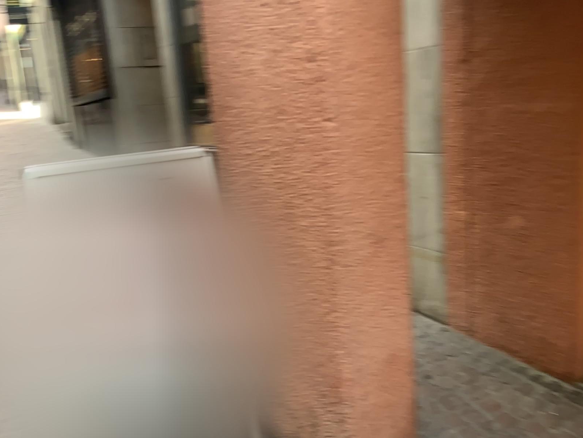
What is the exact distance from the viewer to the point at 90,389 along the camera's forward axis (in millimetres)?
1939

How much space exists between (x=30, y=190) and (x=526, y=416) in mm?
2006

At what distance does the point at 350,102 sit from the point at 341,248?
1.36ft

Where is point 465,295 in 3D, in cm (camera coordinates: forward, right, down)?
(281, 83, 37)

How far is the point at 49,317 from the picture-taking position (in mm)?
1926

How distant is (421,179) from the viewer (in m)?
2.94

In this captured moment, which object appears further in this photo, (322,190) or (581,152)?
(581,152)

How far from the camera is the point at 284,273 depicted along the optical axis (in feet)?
6.00

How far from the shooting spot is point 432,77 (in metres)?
2.74

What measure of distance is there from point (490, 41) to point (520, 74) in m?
0.19

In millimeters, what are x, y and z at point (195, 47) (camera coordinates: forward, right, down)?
(2064, -337, -603)

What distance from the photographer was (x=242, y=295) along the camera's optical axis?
212 cm

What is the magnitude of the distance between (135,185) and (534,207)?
1598mm

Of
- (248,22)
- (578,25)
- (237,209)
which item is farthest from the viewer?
(578,25)

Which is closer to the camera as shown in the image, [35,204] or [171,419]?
[35,204]

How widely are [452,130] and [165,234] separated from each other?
1418mm

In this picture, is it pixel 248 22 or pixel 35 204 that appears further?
pixel 35 204

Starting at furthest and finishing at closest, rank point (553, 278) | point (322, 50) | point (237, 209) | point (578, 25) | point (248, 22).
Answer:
point (553, 278), point (578, 25), point (237, 209), point (248, 22), point (322, 50)

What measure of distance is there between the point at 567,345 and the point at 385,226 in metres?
1.22

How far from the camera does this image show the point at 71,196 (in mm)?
1956

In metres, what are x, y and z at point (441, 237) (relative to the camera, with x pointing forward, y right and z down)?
(2.89, 0.73, 0.09)

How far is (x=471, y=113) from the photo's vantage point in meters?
2.59

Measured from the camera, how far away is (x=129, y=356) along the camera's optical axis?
200cm
